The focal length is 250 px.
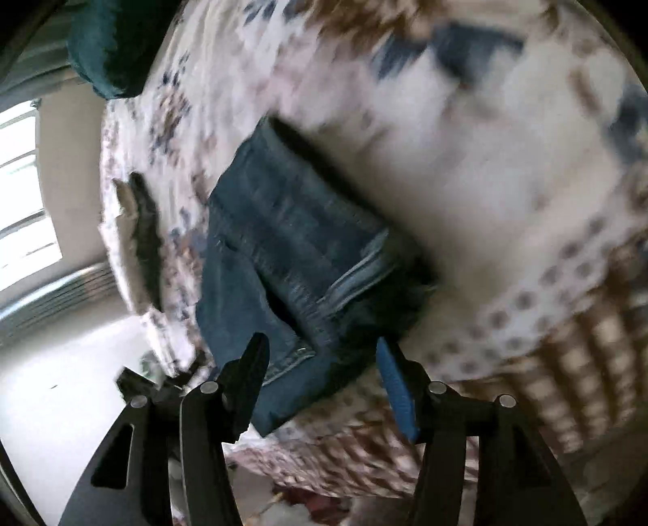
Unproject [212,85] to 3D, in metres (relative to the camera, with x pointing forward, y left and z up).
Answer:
(0.210, 0.131, 0.222)

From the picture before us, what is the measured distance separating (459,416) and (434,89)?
0.497 ft

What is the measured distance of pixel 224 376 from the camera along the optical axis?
0.082 meters

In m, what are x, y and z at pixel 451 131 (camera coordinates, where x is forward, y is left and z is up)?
(0.104, -0.068, 0.076)

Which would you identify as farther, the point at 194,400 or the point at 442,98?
the point at 442,98

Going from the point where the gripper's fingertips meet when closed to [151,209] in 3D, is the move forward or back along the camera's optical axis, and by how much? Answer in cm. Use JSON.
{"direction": "forward", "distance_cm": 27.9}

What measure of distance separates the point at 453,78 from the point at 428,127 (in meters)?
0.036

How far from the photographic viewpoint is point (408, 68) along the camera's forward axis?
102 mm

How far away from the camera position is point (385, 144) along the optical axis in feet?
0.425

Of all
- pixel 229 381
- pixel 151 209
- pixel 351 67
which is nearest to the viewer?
pixel 229 381

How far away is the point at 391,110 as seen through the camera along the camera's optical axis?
12.0 cm

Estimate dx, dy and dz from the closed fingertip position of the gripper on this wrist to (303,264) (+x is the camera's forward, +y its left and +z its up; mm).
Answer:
(20, 13, 42)

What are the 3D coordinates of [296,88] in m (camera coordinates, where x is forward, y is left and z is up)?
(0.152, 0.020, 0.141)

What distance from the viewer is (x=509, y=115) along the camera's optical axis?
0.265 feet

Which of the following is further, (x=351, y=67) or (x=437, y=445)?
(x=351, y=67)

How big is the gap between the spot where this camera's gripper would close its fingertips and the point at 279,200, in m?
0.093

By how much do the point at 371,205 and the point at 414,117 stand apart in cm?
6.1

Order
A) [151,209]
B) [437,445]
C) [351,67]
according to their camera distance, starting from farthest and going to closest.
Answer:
[151,209] → [351,67] → [437,445]

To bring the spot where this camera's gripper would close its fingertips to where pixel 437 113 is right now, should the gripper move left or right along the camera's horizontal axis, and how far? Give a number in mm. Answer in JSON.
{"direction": "right", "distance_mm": 61}

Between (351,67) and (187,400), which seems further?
(351,67)

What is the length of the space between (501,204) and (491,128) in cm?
4.1

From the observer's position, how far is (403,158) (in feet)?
0.414

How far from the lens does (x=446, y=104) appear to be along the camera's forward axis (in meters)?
0.099

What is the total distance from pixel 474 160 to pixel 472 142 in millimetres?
10

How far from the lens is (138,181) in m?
0.429

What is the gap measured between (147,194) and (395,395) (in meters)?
0.561

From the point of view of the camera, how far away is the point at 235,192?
18.0 cm
